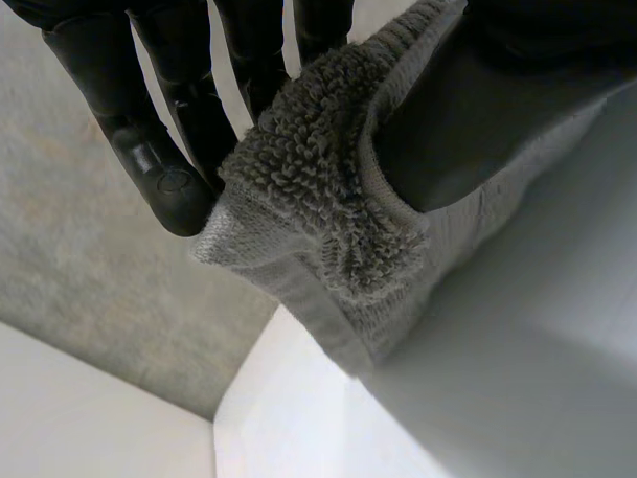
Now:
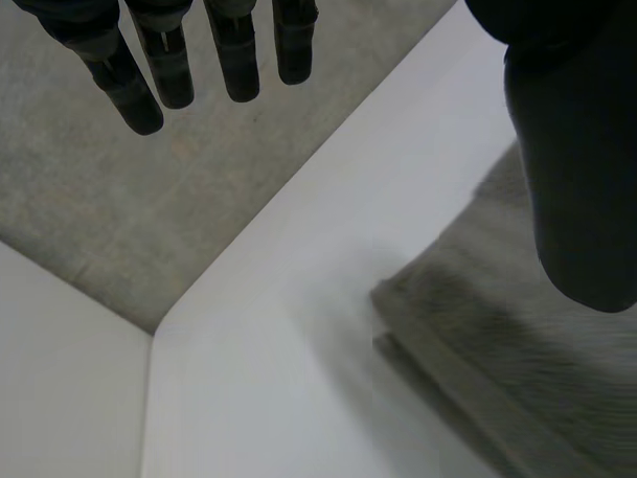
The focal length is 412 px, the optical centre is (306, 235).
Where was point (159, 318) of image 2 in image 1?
[215, 405]
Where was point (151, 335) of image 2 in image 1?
[211, 422]
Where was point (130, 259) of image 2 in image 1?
[183, 355]
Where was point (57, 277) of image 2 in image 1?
[125, 382]
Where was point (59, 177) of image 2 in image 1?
[117, 296]
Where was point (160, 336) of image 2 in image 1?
[219, 420]
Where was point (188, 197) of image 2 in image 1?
[224, 291]
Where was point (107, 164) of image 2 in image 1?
[154, 278]
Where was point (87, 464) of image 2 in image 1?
out of view
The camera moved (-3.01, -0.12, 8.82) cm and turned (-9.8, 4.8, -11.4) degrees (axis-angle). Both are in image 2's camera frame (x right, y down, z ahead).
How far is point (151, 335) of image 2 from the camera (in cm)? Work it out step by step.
In image 1: (211, 422)
Lens distortion: small
Without the rotation = (211, 422) rotated by (9.8, -4.8, 11.4) degrees = (153, 322)
Parallax in y = 322 - 335 = -13 px
Pixels from centre = 322 - 235 = 87 px
Depth = (focal length * move down - pixels from centre * move ahead) / parallax = (412 * (-0.12) - 87 * 8.82) / (-13) = (-49.44 - 767.34) / (-13) = -816.78 / (-13) = 62.8 cm
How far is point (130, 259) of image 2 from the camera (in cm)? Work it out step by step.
In image 1: (183, 355)
Lens distortion: small
Without the rotation = (183, 355) rotated by (9.8, -4.8, 11.4) degrees = (134, 255)
Parallax in x = 134 - 130 = 4 px, too small to triangulate
Estimated depth ≈ 60.6 cm
